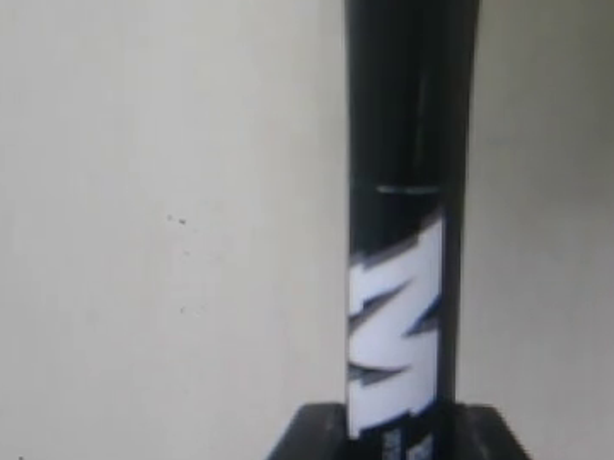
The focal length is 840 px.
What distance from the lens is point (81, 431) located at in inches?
10.43

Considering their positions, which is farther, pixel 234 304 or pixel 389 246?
pixel 234 304

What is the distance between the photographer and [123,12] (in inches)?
7.97

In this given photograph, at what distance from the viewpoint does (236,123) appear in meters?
0.186

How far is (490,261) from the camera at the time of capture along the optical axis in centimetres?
14.9

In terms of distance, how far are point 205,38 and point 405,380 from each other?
112 mm

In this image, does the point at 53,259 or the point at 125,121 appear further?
the point at 53,259

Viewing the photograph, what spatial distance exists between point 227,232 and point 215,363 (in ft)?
0.119

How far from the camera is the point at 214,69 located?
0.612 feet

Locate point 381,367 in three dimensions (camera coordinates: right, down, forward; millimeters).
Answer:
(9, 16, 97)

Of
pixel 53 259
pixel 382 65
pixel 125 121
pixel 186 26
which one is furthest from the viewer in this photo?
pixel 53 259

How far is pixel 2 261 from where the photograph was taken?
0.271 metres

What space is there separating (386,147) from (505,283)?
6.8 centimetres

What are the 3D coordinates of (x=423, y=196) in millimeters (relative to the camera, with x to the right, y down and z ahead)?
(13, -4, 90)

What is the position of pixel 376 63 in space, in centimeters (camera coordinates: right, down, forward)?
(0.7, -1.7, 8.7)

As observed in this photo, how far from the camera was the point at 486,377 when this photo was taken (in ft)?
0.512

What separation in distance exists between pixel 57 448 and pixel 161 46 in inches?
5.71

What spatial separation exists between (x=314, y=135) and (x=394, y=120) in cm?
8.4

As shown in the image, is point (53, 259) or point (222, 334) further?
point (53, 259)

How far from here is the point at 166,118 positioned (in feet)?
0.662

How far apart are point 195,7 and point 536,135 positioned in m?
0.085

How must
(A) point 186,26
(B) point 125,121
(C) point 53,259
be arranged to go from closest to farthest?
(A) point 186,26, (B) point 125,121, (C) point 53,259

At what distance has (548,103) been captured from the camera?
0.134 metres
